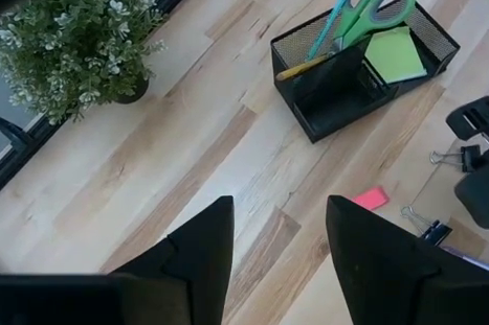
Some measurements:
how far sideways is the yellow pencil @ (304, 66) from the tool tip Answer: Right by 4.8 centimetres.
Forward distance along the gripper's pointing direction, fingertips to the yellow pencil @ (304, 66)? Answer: 29.5 centimetres.
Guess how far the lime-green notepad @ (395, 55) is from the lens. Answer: 45.8 centimetres.
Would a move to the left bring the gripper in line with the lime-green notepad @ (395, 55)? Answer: No.
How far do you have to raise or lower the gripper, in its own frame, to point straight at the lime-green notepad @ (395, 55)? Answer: Up by 2.4 centimetres.
